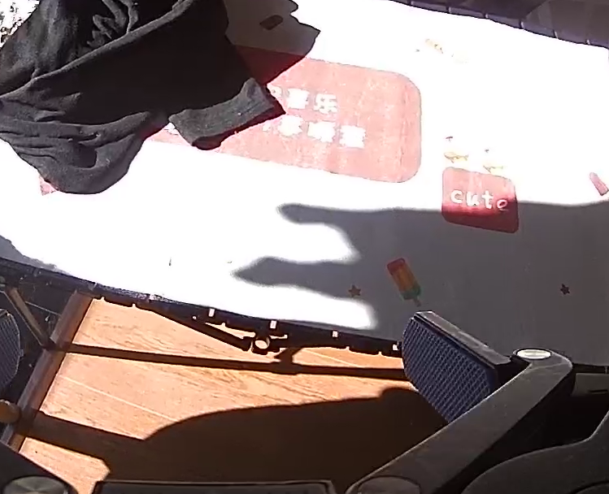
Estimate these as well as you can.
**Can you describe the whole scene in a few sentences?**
A crumpled black garment lies on a white surface printed with red panels, lettering and small cartoon pictures. Bright sunlight falls across it, and a shadow with two finger-like prongs stretches over the surface. Below is a wood-look floor, with dark gripper parts along the bottom edge.

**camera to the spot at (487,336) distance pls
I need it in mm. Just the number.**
575

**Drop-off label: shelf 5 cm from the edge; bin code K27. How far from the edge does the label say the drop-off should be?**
The label says 5 cm from the edge.

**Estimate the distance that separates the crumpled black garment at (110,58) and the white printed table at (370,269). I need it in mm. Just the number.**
355

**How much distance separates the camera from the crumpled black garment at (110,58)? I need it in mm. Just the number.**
609

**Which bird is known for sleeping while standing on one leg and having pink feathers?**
The flamingo.

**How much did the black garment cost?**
The photo can't tell me its price.

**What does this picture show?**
It shows a black piece of clothing on a sunlit white printed surface above a wooden-looking floor, with parts of a gripper in the foreground.

